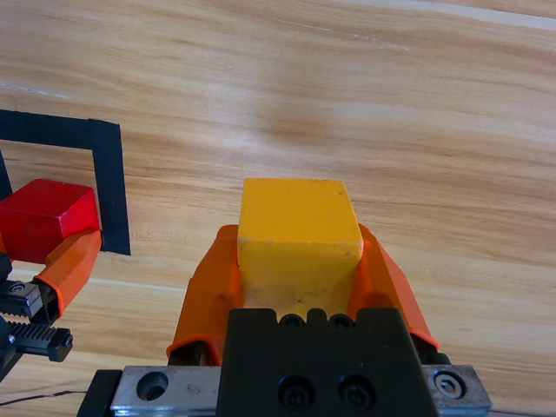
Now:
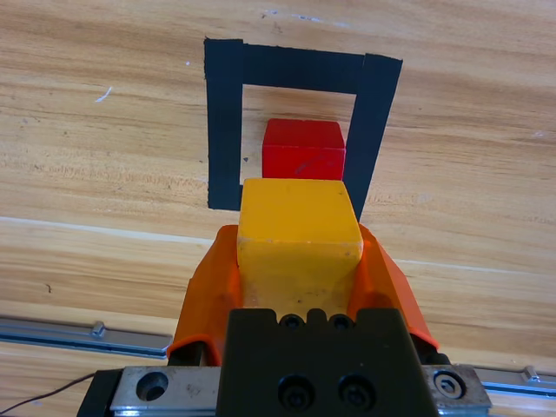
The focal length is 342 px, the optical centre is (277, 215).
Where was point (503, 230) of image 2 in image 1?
hidden
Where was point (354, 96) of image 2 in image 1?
[90, 151]
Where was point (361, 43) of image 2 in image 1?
[82, 110]
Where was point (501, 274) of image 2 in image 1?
hidden
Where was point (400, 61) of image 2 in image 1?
[117, 125]
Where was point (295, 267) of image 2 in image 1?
moved
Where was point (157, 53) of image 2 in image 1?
out of view
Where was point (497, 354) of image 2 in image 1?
hidden
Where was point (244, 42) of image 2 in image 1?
out of view
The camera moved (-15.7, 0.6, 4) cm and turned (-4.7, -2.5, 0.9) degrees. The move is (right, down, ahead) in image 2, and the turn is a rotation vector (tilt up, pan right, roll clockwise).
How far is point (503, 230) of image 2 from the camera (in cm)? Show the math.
In image 1: hidden, so can't triangulate
Depth by eye ~ 22.6 cm
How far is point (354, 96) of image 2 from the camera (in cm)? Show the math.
In image 1: (90, 151)
Lens distortion: small
With the camera's turn undone = (90, 151) rotated by (4.7, 2.5, -0.9) degrees = (105, 126)
Shift in x = 105 - 354 = -249 px
Pixels from centre = 105 - 277 = -172 px
Depth = (focal length * move right - pixels from centre * move ahead) / shift = (342 * (-15.7) - (-172) * 4) / (-249) = (-5369.4 - (-688)) / (-249) = -4681.4 / (-249) = 18.8 cm
